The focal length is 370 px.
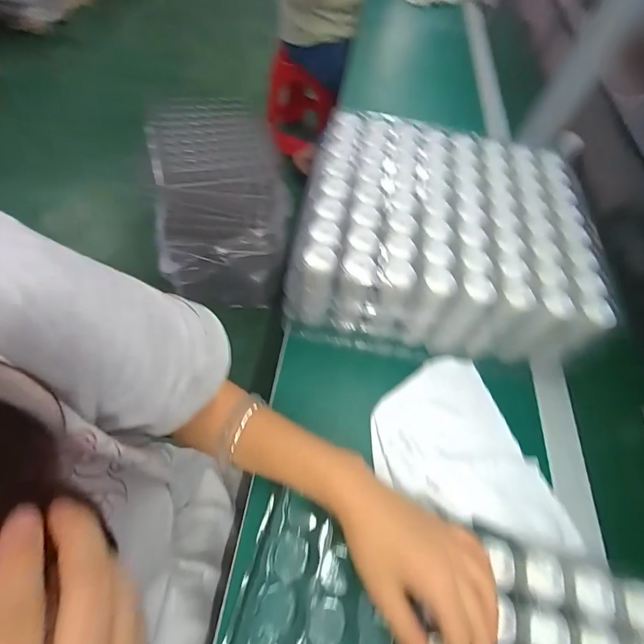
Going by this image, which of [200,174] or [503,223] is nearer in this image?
[503,223]

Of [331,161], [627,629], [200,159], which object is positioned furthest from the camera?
[200,159]

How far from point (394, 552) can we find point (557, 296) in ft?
0.922

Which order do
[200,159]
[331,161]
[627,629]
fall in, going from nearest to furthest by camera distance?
[627,629] → [331,161] → [200,159]

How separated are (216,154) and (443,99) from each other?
2.469 ft

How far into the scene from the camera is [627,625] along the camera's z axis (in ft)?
0.978

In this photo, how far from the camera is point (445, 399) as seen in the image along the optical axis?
0.412 m

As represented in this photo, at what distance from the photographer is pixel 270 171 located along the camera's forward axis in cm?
97.2

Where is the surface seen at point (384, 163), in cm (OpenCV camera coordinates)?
(7.7, -19.6, 44.6)

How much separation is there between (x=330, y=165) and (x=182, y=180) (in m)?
0.599

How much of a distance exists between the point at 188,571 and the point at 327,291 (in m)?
0.303

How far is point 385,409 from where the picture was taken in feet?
1.298

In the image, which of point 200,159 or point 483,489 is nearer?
point 483,489

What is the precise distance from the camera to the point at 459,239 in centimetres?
40.0

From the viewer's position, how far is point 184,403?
10.39 inches

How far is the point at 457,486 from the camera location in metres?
0.364

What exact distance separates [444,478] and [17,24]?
9.444 feet

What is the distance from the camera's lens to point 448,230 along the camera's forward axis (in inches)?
15.92

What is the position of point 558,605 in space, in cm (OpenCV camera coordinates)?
(18.7, 22.2, 30.2)

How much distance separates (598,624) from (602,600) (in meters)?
0.018

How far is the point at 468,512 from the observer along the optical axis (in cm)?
35.0

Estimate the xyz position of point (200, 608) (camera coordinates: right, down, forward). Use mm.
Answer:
(-113, 266, 362)

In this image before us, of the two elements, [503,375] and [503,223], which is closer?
[503,223]
